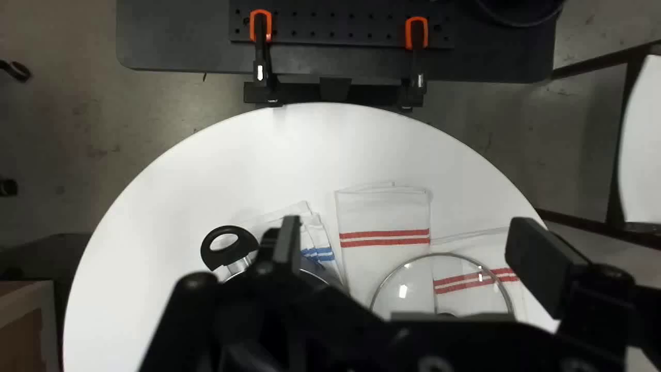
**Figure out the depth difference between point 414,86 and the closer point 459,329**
0.508 m.

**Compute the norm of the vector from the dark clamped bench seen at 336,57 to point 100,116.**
1.133 m.

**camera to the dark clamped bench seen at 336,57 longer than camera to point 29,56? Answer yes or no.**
No.

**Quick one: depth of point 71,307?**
0.677 m.

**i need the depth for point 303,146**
0.644 m.

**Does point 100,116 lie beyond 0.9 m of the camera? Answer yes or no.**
Yes.

